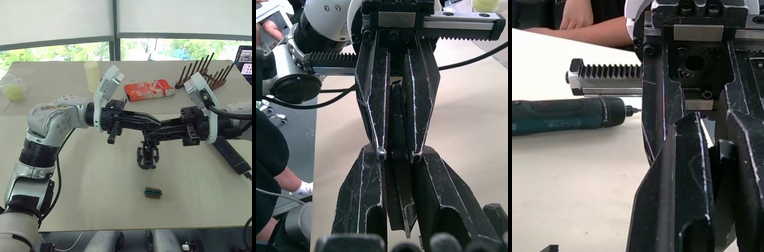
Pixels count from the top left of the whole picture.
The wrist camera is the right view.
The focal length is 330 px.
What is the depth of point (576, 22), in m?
1.048
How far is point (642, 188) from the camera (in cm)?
6.6
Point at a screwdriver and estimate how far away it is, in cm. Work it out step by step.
Location: (545, 116)
Endpoints: (549, 100), (551, 131)
Apparent size = √((551 − 549)² + (131 − 100)²) = 31 px
True size ≈ 3.6 cm
Depth = focal length × true size / apparent size = 330 × 3.6 / 31 = 38.3 cm
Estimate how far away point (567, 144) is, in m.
0.370
